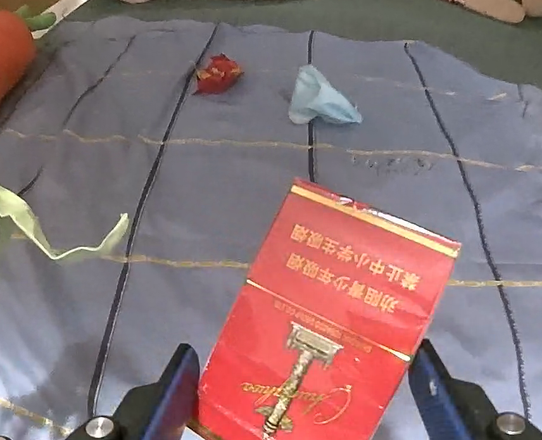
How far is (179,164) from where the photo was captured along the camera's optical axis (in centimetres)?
40.0

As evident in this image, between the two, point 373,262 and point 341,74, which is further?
point 341,74

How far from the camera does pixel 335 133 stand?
429 mm

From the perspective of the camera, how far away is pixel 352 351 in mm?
101

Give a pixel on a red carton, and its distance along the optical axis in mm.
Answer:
(331, 337), 104 mm

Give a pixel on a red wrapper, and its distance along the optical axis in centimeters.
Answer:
(218, 73), 47.1 centimeters

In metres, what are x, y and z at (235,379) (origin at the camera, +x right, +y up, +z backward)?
(-0.011, -0.047, -0.110)

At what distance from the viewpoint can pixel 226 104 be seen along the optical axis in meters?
0.47

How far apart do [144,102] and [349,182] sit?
0.29 m

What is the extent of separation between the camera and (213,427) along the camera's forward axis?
10.7cm

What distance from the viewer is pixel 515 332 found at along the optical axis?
0.27 meters

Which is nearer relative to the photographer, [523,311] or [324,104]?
[523,311]

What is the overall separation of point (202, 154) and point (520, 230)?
34.0 cm

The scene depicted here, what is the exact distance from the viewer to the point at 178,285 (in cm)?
30.7

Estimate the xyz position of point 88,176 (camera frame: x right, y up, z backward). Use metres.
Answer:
(-0.199, 0.049, -0.392)

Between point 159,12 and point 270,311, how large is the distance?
2.596 feet

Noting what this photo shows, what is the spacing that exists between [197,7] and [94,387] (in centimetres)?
72.7

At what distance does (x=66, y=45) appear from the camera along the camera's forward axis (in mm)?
626

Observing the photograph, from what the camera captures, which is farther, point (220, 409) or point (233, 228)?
point (233, 228)
